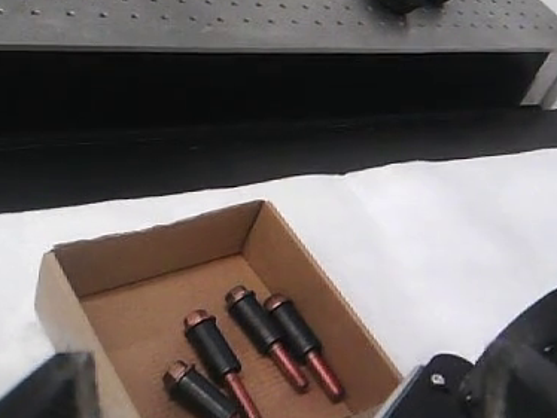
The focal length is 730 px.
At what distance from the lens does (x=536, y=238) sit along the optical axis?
636mm

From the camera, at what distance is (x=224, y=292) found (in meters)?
0.478

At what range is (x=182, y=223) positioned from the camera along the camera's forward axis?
0.448 m

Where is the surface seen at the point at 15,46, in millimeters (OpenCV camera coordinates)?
(-174, -108, 490)

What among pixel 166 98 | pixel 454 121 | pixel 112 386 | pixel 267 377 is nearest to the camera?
pixel 112 386

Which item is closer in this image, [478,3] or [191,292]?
[191,292]

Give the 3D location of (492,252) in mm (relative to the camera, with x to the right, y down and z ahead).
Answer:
(175, 35, 603)

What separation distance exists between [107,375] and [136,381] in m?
0.057

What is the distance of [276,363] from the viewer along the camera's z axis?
446 millimetres

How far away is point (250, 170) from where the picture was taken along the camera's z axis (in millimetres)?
584

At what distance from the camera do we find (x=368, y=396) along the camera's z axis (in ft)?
1.418

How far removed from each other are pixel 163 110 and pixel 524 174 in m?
0.353

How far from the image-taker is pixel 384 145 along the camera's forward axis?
2.212 feet

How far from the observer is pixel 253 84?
0.611m

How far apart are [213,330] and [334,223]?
0.535 ft

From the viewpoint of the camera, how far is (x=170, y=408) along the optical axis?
407 mm

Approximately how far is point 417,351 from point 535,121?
1.342ft

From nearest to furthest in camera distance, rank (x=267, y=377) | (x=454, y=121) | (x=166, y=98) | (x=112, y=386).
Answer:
(x=112, y=386), (x=267, y=377), (x=166, y=98), (x=454, y=121)

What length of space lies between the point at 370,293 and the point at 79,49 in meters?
0.266

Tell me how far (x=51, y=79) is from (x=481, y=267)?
35.5cm

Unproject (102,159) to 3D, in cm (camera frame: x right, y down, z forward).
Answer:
(-12.8, -3.6, 53.5)

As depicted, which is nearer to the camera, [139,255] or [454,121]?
[139,255]

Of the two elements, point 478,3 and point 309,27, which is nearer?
point 309,27
